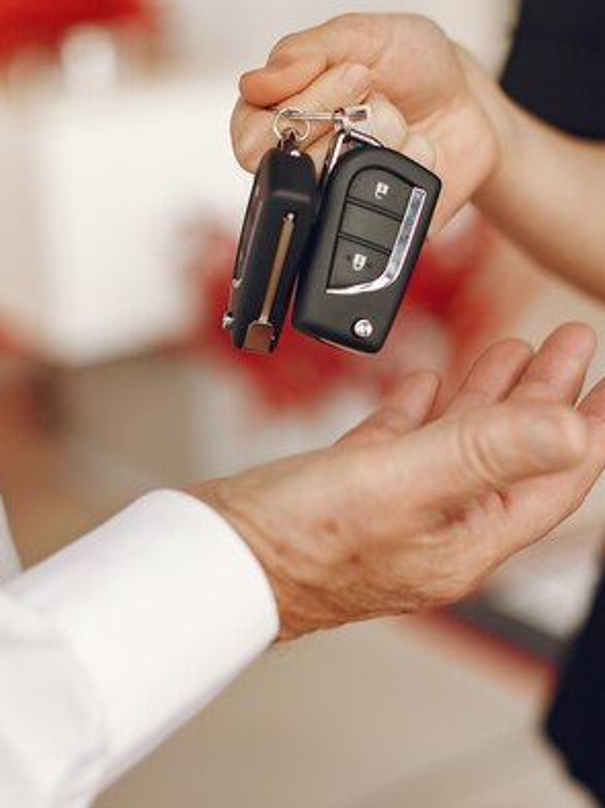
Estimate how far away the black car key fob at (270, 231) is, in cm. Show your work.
Opposite edges: (294, 138), (241, 349)
Actual size ≈ 10.3 cm
Apparent size = √((294 - 241)² + (349 - 138)²) = 218 px
Focal length ≈ 1500 px
Depth = focal length · actual size / apparent size = 1500 · 10.3 / 218 = 70.9 cm
